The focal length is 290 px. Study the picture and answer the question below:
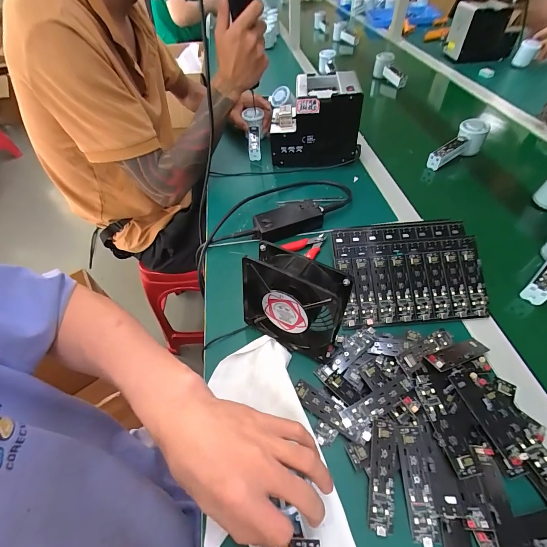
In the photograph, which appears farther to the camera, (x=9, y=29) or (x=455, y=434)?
(x=9, y=29)

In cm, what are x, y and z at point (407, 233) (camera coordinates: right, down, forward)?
(20.3, -6.1, 44.3)

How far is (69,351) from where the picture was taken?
289 mm

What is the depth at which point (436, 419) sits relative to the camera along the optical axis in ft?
0.970

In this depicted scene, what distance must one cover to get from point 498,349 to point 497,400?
0.077 meters

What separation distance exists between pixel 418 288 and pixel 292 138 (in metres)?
0.403

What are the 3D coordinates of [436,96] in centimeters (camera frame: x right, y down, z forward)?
(68.3, -74.4, 123.1)

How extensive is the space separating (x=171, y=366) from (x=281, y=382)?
0.445 feet

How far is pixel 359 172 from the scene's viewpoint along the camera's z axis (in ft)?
2.101

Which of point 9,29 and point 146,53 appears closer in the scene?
point 9,29

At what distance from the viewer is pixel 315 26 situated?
1.550 meters

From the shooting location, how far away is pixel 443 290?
0.403 metres

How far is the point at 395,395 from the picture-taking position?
316mm

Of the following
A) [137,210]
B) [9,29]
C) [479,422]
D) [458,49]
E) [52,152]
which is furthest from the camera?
[458,49]

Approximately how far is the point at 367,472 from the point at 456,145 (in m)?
0.665

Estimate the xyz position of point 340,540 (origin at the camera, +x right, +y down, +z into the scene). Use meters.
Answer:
(0.060, 0.238, 0.261)

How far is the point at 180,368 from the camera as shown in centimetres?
26.7

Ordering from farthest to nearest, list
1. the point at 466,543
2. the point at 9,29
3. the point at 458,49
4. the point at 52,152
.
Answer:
the point at 458,49 → the point at 52,152 → the point at 9,29 → the point at 466,543

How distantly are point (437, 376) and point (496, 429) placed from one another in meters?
0.067

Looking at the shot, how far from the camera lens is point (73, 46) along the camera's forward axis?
16.96 inches

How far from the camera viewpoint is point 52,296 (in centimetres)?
28.9

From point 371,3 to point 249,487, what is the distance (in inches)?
99.64
